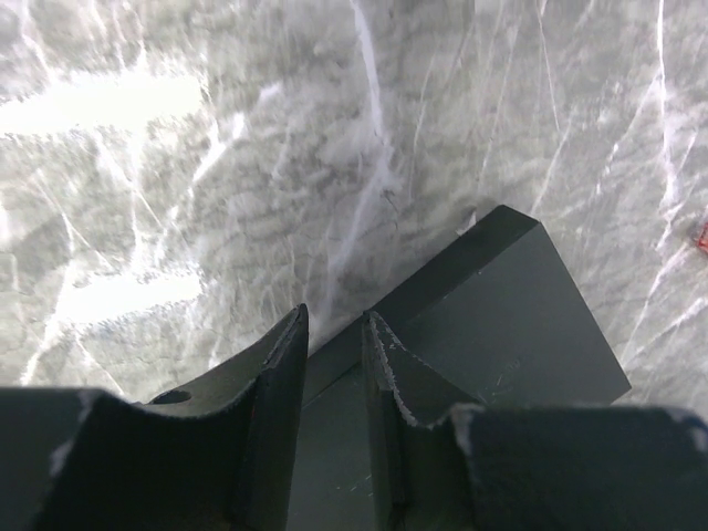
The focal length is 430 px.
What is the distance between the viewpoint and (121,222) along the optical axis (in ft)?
0.462

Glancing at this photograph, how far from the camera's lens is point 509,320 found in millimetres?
160

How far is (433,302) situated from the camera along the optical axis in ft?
0.504

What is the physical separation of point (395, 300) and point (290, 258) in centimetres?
4.3

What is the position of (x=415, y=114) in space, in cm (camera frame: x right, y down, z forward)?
(2.2, -5.3, 14.8)

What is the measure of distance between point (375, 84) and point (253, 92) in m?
0.039

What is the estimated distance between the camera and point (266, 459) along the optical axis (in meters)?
0.084

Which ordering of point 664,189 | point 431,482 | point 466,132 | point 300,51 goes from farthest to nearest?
point 664,189 > point 466,132 > point 300,51 > point 431,482

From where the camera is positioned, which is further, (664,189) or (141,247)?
(664,189)

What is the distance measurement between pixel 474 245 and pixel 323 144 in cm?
6.6

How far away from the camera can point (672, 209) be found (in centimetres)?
18.6

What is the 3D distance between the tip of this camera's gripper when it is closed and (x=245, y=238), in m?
0.042

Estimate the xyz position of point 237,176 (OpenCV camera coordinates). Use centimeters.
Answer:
(-3.8, -3.0, 14.3)

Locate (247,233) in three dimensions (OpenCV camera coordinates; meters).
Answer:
(-0.037, -0.012, 0.151)

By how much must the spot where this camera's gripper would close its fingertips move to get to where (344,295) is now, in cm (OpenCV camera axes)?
(0.3, -0.7, 1.9)

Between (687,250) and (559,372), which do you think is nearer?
(559,372)

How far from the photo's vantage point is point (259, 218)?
150mm

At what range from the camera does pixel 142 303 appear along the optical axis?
15.2cm

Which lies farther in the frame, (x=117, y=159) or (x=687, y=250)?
(x=687, y=250)

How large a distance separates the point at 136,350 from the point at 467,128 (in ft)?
0.474

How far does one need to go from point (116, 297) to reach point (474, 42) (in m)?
0.149

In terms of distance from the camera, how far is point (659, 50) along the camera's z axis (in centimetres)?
15.8

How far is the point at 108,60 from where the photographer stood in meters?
0.124

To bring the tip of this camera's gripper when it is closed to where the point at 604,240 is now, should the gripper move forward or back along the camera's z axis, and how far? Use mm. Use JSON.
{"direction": "forward", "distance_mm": 35}

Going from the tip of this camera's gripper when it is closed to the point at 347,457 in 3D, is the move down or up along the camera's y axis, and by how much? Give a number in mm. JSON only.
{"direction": "down", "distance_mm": 57}

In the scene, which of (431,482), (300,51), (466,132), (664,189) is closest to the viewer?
(431,482)

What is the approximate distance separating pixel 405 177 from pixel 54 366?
0.143 meters
